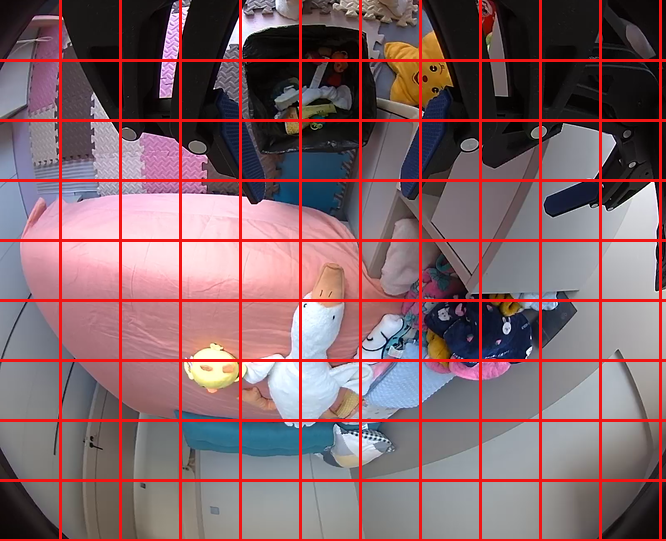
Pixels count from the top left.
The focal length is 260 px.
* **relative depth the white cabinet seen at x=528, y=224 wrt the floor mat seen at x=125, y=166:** -461 mm.
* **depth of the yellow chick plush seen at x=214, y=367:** 741 mm.
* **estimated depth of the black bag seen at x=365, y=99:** 638 mm.
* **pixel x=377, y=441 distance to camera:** 1311 mm.
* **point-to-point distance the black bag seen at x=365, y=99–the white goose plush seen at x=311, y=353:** 757 mm.
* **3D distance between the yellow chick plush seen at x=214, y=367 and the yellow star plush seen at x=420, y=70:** 1211 mm.
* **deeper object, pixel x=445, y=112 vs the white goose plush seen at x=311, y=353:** The white goose plush seen at x=311, y=353.
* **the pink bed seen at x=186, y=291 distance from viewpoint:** 624 mm.
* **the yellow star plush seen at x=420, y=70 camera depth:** 639 mm.
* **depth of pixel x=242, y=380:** 941 mm.
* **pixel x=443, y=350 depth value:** 608 mm.
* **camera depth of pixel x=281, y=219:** 825 mm.
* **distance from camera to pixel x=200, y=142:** 76 mm.
